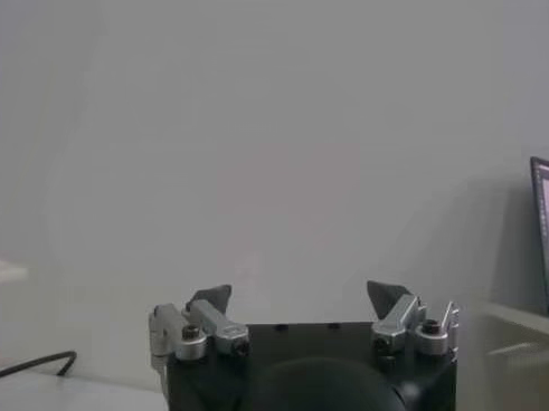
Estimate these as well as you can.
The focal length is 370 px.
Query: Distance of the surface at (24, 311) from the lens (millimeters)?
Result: Approximately 518 mm
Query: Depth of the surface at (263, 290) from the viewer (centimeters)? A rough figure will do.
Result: Approximately 57 cm
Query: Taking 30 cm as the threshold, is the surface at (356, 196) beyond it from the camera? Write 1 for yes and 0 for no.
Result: 1
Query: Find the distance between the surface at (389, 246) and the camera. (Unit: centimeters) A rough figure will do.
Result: Approximately 60 cm
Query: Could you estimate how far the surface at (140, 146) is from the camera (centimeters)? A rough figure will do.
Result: Approximately 55 cm
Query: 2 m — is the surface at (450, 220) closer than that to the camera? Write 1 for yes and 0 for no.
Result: 1
